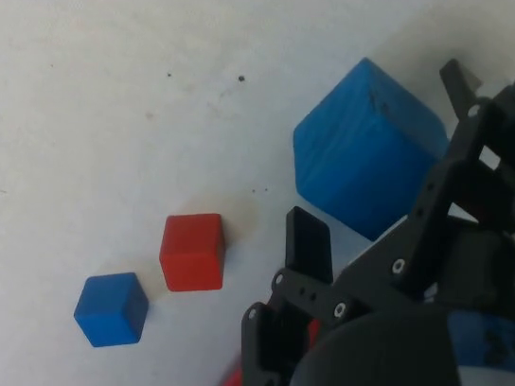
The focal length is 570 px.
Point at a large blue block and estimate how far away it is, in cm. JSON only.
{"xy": [367, 145], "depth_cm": 22.0}
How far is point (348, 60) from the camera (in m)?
0.248
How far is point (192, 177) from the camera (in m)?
0.289
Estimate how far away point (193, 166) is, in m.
0.284
